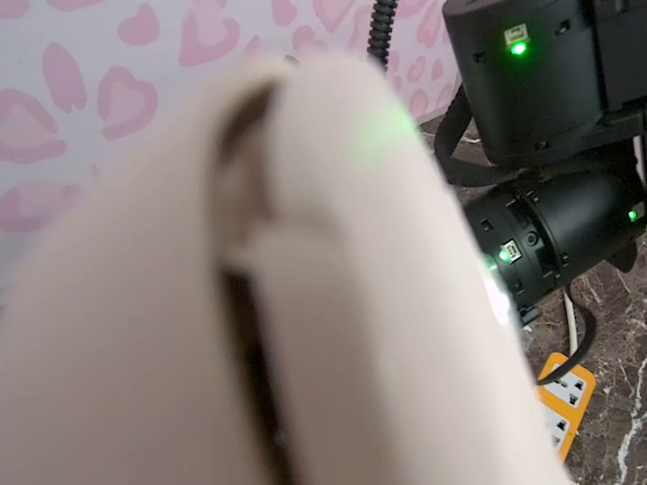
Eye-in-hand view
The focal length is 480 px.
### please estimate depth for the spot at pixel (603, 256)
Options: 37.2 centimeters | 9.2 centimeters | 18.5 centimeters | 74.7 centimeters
18.5 centimeters

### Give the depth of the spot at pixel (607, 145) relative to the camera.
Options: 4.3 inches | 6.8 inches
6.8 inches

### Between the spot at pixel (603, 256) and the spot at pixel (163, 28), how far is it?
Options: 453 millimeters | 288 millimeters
453 millimeters

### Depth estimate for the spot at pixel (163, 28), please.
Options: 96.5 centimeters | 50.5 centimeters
50.5 centimeters

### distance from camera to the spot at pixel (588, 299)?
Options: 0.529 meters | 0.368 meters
0.529 meters

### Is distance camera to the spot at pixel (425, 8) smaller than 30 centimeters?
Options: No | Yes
No

